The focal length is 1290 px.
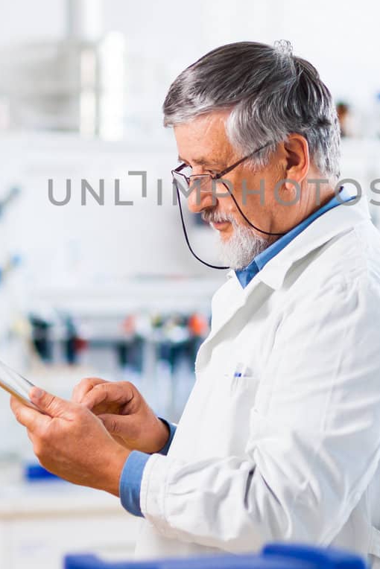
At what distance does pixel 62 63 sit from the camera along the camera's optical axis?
3.78 m

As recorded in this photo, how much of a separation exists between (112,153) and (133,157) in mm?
92

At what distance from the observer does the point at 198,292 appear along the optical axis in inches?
157

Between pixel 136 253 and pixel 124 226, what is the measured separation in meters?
0.10

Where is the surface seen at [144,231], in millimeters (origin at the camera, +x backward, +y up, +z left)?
(-4073, 167, 143)

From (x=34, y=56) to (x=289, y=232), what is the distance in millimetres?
2288

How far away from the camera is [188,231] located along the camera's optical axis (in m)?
4.03

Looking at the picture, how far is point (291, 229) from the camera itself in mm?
1825

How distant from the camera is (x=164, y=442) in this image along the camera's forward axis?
201 centimetres

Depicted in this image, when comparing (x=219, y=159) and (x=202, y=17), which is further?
(x=202, y=17)

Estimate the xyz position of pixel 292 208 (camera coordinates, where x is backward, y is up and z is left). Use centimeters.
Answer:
(-181, 11, -14)

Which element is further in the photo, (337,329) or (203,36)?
(203,36)

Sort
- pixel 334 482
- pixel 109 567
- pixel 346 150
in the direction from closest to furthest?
pixel 109 567 → pixel 334 482 → pixel 346 150

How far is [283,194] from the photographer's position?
5.94ft

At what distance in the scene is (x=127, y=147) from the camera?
12.6 feet

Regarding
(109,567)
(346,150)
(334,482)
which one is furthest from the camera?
(346,150)

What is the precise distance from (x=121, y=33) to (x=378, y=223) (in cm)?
104

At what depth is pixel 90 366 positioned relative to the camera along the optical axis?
3915 millimetres

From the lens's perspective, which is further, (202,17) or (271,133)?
(202,17)

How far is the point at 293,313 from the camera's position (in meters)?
1.68

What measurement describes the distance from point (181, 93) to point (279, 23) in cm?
249

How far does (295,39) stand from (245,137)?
8.40ft

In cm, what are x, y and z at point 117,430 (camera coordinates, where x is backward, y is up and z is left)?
(-197, -22, 11)
